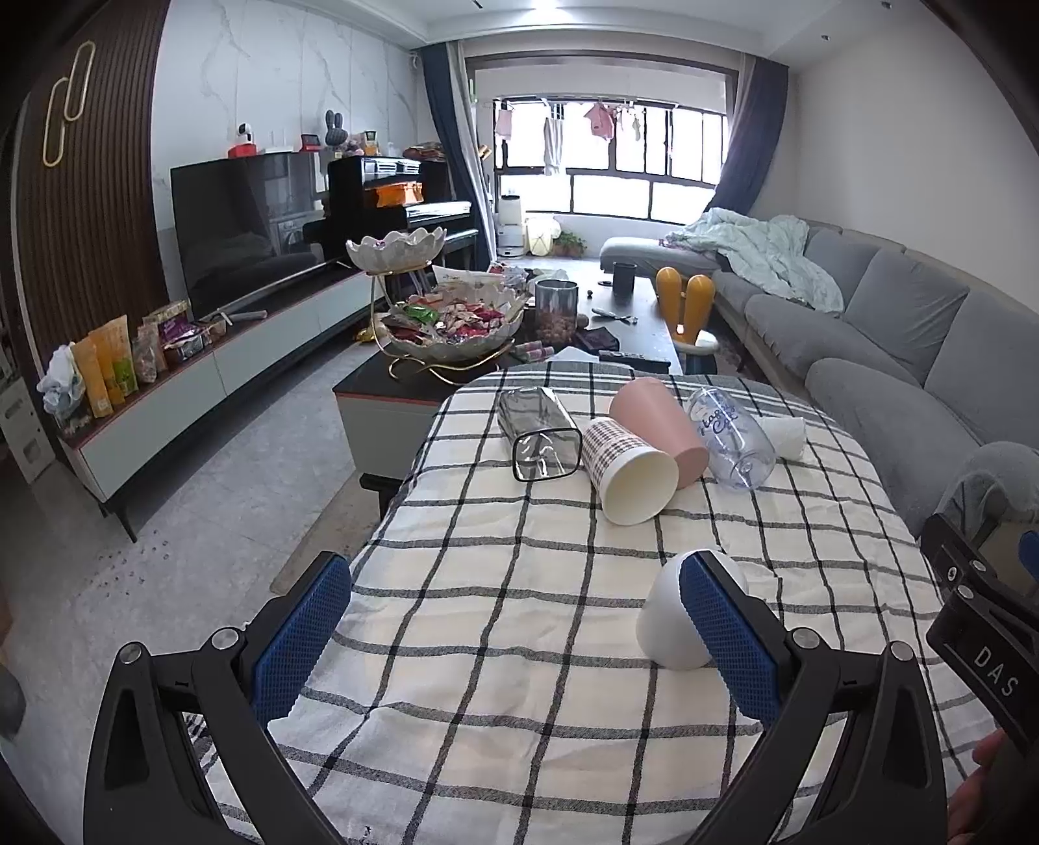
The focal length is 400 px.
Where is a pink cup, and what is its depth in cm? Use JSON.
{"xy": [643, 406], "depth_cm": 38.2}
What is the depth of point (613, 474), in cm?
30.5
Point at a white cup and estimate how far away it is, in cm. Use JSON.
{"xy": [633, 476], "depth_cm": 31.4}
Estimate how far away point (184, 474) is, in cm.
112.3
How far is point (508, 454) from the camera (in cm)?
41.8
